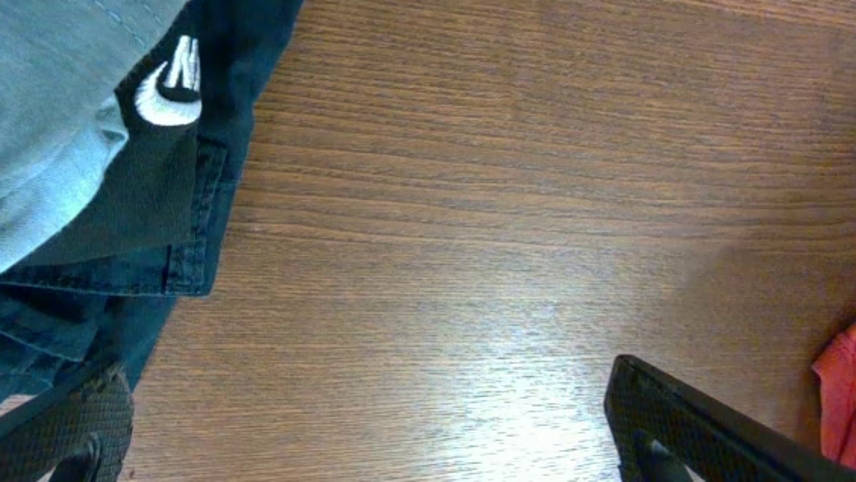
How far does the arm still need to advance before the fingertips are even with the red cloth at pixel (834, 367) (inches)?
4.9 inches

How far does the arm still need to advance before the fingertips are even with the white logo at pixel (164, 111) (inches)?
2.3 inches

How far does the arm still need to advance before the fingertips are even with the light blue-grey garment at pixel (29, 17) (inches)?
0.9 inches

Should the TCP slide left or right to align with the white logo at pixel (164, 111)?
Left

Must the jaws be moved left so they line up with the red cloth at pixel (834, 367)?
No

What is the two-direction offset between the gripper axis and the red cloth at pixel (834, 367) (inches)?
Right by 9.7 inches, down by 4.6 inches

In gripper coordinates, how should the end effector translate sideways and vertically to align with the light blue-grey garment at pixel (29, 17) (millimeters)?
Left by 61 millimeters, up by 65 millimeters

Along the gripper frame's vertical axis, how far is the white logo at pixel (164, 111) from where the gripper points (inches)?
Up by 1.5 inches

